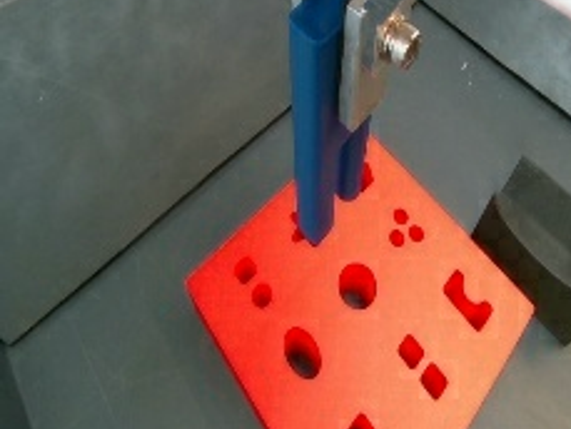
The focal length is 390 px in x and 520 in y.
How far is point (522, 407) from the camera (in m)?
0.363
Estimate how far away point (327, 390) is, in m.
0.318
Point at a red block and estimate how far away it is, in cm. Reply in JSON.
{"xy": [377, 345], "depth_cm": 33.6}
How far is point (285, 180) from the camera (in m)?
0.474
